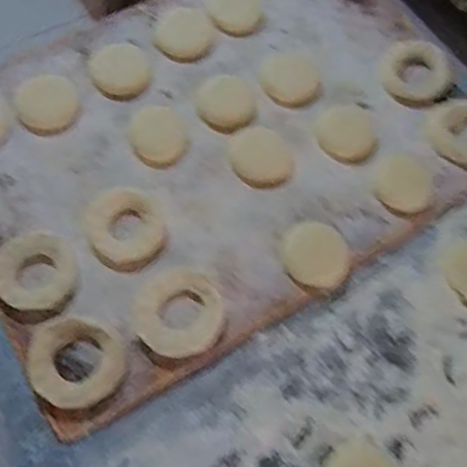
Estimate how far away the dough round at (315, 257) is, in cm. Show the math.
Edges: (280, 257), (351, 257)
Real size ~ 7.2 cm
Apparent size = 351 - 280 = 71 px
Focal length ~ 580 px
Distance = focal length * real size / apparent size = 580 * 7.2 / 71 = 58.8 cm
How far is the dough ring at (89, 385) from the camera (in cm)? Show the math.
Edges: (25, 364), (127, 364)
Real size ~ 9.2 cm
Apparent size = 127 - 25 = 102 px
Distance = focal length * real size / apparent size = 580 * 9.2 / 102 = 52.3 cm
